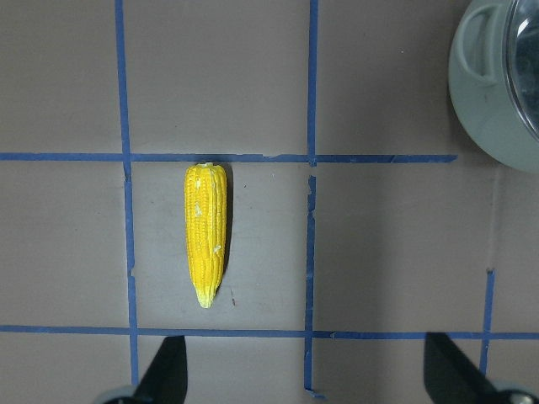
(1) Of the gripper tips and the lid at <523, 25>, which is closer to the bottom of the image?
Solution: The gripper tips.
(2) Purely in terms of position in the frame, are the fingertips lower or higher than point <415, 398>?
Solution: Higher.
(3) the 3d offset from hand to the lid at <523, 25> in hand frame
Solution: Right: 221mm, up: 199mm, forward: 228mm.
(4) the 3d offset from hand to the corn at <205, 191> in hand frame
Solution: Left: 93mm, up: 38mm, forward: 302mm.
